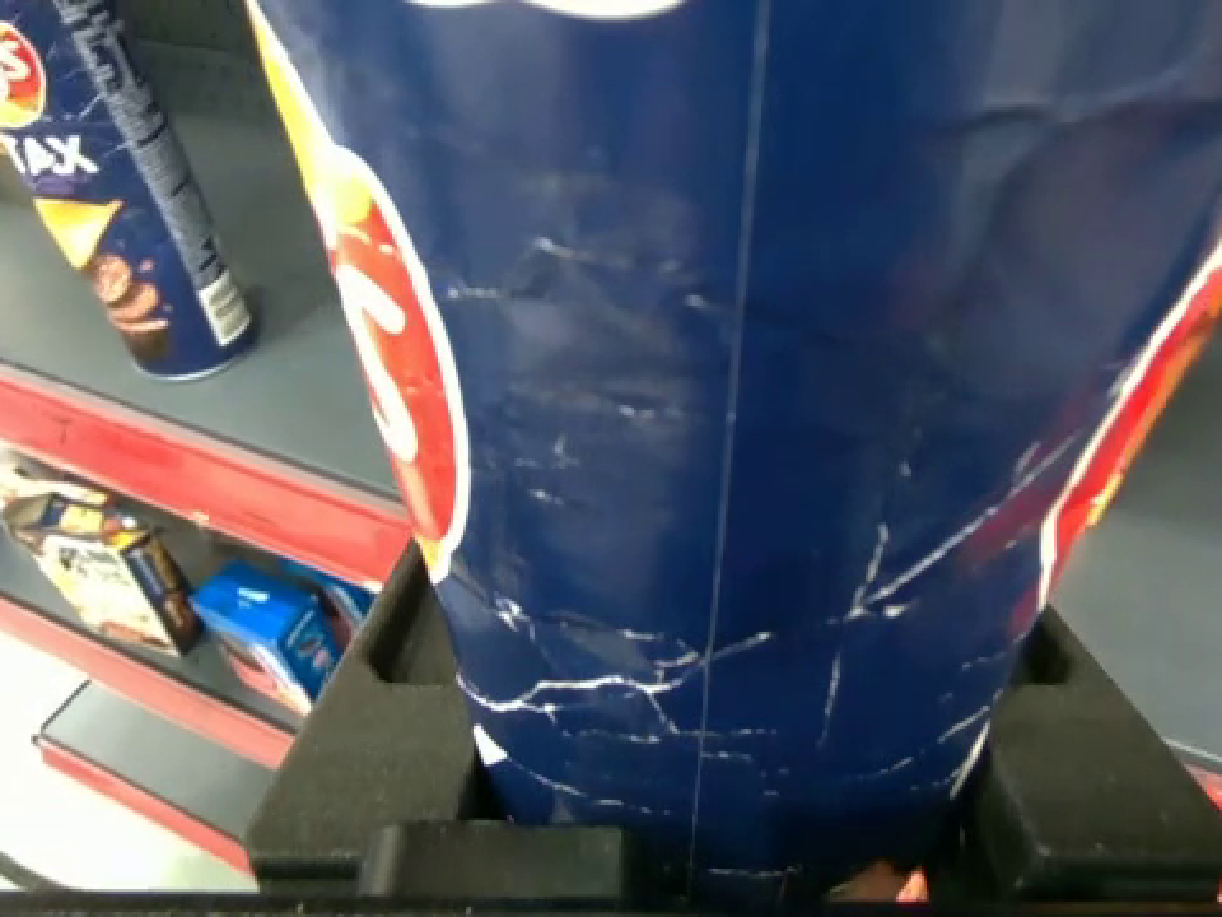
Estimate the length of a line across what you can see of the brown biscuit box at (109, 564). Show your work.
True size ≈ 17.6 cm
Opposite edges: (52, 495), (180, 650)
Apparent size = √((180 − 52)² + (650 − 495)²) = 201 px
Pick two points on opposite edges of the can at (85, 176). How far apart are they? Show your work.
True size ≈ 6.4 cm
Opposite edges: (37, 203), (171, 131)
Apparent size = √((171 − 37)² + (203 − 131)²) = 152 px
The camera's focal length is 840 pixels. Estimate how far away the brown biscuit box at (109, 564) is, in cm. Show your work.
Depth = focal length × true size ÷ apparent size = 840 × 17.6 ÷ 201 = 73.6 cm
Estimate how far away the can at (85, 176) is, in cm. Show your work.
Depth = focal length × true size ÷ apparent size = 840 × 6.4 ÷ 152 = 35.4 cm
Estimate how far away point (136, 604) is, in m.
0.73
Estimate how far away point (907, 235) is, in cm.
4.3
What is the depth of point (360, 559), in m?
0.38
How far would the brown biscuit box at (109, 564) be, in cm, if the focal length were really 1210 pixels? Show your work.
Depth = focal length × true size ÷ apparent size = 1210 × 17.6 ÷ 201 = 106.0 cm
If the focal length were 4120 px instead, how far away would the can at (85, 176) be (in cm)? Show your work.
Depth = focal length × true size ÷ apparent size = 4120 × 6.4 ÷ 152 = 173.5 cm
